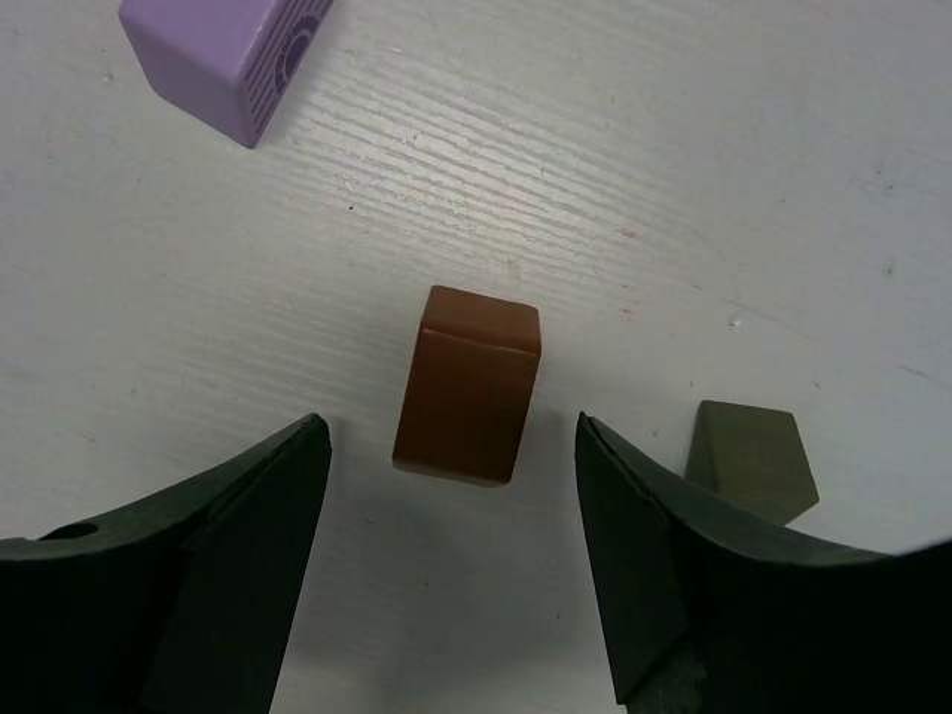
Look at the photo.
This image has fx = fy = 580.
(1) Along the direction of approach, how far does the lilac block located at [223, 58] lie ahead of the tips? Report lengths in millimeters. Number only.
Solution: 51
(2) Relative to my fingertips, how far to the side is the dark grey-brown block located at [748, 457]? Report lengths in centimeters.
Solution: 8.0 to the right
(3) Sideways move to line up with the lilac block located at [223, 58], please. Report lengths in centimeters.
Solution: 5.0 to the left
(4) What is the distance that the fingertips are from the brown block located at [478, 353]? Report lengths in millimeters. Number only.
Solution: 23
